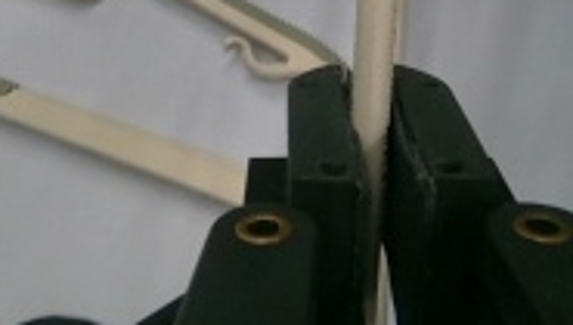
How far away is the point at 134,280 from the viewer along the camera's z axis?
0.217 m

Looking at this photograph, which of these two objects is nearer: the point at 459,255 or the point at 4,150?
the point at 459,255

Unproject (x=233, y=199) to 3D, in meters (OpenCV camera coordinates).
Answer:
(-0.017, 0.012, 0.226)

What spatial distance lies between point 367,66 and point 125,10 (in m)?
0.195

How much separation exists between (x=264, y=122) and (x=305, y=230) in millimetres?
172

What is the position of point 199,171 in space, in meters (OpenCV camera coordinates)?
(-0.030, 0.003, 0.232)

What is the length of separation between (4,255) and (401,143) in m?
0.171

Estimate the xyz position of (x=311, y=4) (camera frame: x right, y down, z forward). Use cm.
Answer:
(1.0, -6.4, 26.8)

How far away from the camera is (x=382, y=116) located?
93mm

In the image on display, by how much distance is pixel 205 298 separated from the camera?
0.064 m

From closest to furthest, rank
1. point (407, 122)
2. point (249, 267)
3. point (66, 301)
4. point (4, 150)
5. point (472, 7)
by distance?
1. point (249, 267)
2. point (407, 122)
3. point (66, 301)
4. point (4, 150)
5. point (472, 7)

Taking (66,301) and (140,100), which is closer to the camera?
(66,301)

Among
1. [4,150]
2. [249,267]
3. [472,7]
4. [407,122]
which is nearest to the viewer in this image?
[249,267]

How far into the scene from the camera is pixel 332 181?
3.12 inches

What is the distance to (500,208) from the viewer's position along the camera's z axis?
7.6cm

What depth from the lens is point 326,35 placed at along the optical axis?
0.261 meters

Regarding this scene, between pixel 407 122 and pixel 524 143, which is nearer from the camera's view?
pixel 407 122

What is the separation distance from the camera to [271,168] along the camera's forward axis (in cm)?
9.4

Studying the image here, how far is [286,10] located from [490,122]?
0.297 feet

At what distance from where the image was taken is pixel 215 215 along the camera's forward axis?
22.7 cm

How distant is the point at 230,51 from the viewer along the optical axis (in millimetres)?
257

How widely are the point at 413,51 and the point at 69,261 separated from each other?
145mm
